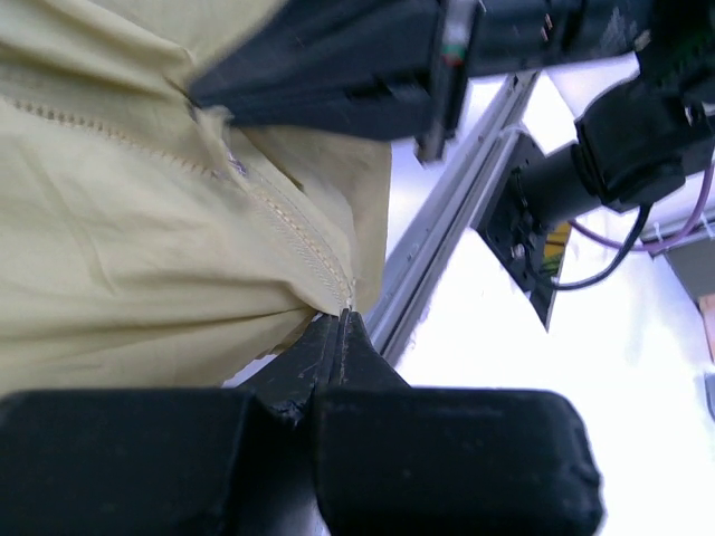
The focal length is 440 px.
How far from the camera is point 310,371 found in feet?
0.301

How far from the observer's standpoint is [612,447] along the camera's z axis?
1.263ft

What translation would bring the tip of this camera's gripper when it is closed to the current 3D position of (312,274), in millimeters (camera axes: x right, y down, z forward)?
(-10, -16, 7)

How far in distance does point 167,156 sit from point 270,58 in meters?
0.049

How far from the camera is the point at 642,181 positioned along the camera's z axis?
0.318 metres

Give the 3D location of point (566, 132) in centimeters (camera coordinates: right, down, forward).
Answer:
(28.4, -19.0, 59.0)

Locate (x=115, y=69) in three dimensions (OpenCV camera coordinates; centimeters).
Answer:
(-8.1, -6.8, 14.5)

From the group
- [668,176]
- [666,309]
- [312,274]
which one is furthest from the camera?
[666,309]

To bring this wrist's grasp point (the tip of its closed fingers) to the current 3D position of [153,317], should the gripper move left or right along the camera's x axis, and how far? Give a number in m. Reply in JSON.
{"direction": "left", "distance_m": 0.057}

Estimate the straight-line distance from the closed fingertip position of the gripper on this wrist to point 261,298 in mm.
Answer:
28

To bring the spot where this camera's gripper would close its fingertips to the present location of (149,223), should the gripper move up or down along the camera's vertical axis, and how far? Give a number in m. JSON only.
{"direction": "up", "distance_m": 0.032}

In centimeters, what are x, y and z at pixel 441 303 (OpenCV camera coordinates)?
(5.6, 2.0, 28.9)

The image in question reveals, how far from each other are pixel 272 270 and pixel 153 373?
49 millimetres

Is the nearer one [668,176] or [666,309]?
[668,176]

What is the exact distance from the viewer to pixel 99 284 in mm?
129

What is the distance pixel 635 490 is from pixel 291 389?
434 mm

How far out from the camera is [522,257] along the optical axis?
14.87 inches

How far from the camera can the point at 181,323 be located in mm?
141

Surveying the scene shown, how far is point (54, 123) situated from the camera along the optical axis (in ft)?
0.440

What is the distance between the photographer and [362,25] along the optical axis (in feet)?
0.457

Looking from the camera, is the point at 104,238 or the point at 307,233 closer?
the point at 104,238

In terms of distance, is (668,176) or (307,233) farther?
(668,176)

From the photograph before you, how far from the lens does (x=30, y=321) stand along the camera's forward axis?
0.390 ft

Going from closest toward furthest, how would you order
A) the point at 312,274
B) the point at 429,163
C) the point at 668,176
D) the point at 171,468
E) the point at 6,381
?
1. the point at 171,468
2. the point at 6,381
3. the point at 312,274
4. the point at 429,163
5. the point at 668,176

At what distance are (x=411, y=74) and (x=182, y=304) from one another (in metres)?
0.109

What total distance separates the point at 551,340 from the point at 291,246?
0.297 m

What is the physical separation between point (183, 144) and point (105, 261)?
0.050m
